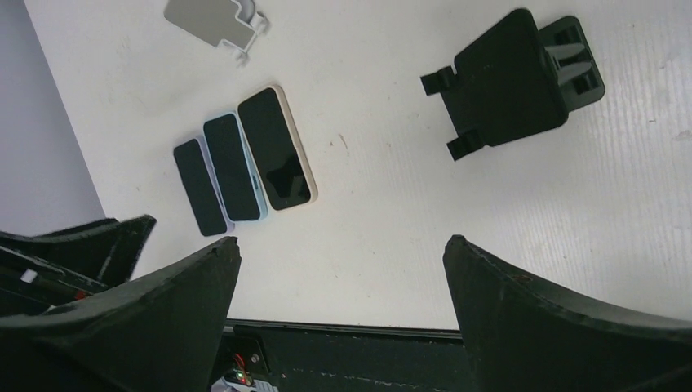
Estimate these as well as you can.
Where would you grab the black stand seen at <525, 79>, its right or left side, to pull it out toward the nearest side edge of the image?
right
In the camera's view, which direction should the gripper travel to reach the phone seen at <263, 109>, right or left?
left
